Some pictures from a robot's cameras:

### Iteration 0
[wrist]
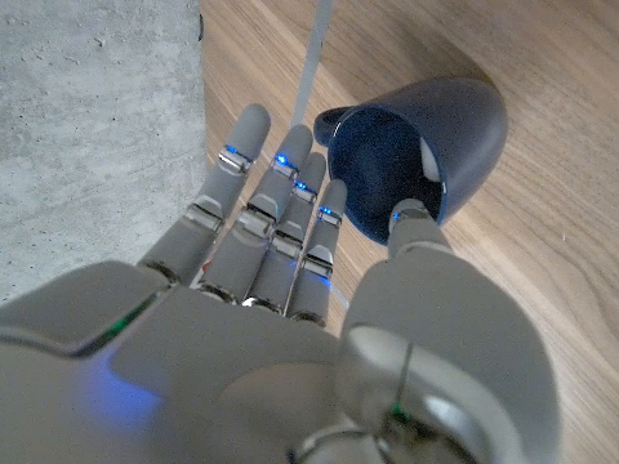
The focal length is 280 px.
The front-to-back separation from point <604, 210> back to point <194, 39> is 27.0 centimetres.
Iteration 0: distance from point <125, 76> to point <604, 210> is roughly 54.6 centimetres

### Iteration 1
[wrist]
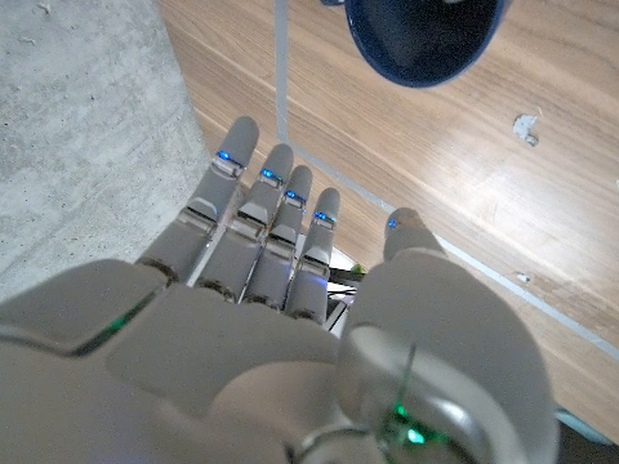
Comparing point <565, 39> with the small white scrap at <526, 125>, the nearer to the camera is point <565, 39>.
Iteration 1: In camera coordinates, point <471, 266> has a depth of 44.9 centimetres.
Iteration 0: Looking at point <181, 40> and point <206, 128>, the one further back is point <206, 128>.
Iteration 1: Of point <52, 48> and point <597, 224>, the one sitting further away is point <52, 48>.
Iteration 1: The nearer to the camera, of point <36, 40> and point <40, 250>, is point <36, 40>.
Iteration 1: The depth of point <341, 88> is 34.5 centimetres.
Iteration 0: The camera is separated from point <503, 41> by 17.7 centimetres.
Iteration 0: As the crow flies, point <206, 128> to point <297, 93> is 31.3 centimetres.
